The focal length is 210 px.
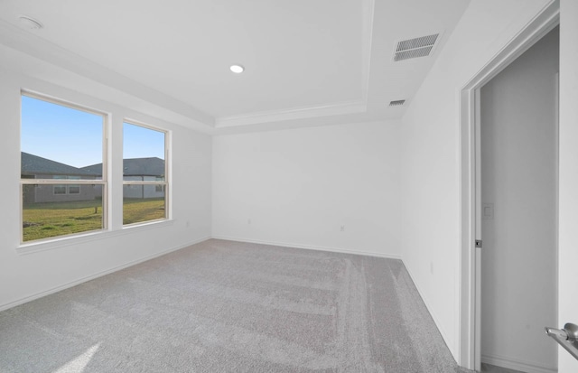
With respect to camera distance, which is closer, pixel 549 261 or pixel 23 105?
pixel 549 261

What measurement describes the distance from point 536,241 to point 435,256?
0.70 meters

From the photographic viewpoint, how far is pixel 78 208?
9.43 ft

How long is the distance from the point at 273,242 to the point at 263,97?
2922 millimetres

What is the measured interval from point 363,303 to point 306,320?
27.9 inches

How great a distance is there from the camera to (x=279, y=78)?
2650 millimetres

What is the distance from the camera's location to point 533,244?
143 cm

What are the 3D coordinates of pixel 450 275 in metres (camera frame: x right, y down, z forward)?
(1.30, 0.72, 1.65)

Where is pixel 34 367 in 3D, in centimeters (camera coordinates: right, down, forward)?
(-183, 130, 148)

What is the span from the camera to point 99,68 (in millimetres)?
2391

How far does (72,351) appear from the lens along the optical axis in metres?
1.61

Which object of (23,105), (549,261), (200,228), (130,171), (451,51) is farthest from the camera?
(200,228)

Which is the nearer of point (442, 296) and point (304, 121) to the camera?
point (442, 296)

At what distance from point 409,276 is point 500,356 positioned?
145 cm

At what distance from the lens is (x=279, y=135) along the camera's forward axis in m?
4.48

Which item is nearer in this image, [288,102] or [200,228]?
[288,102]

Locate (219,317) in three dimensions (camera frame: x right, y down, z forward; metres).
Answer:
(-0.69, 1.29, 2.03)

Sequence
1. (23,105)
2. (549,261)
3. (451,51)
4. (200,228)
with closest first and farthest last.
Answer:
(549,261) → (451,51) → (23,105) → (200,228)

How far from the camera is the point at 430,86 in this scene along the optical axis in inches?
83.7

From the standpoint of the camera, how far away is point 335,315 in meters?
2.07

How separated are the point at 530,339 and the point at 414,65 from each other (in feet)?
7.84

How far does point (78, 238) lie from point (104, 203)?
0.58m

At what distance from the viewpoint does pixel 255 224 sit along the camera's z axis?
470 cm
